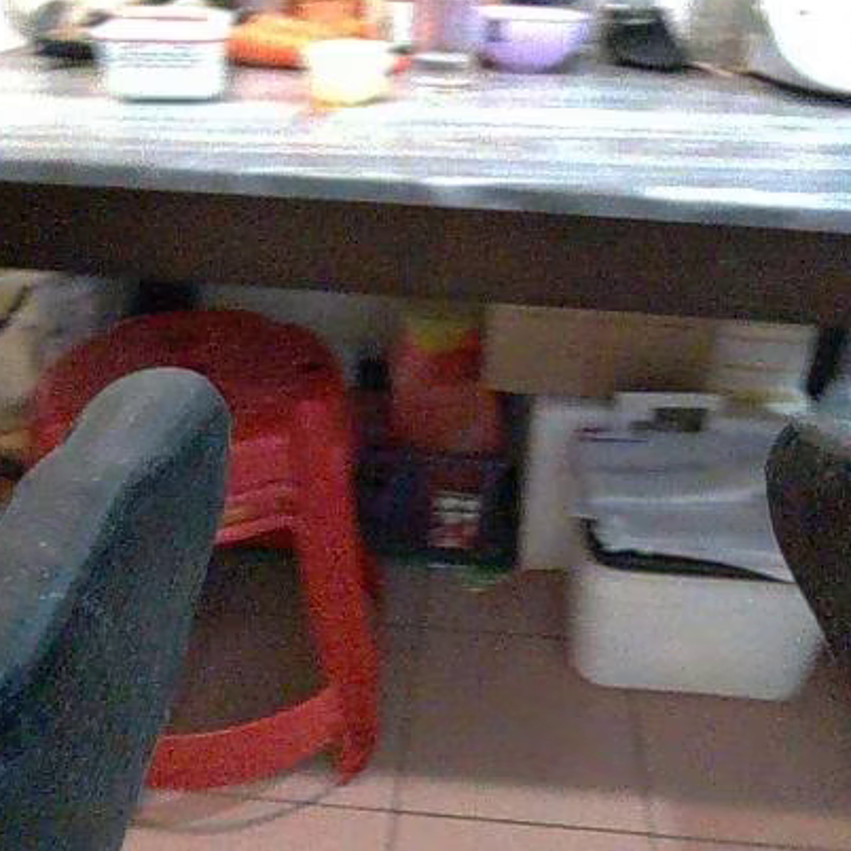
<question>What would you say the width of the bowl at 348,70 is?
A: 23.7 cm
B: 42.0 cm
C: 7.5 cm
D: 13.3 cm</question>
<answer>C</answer>
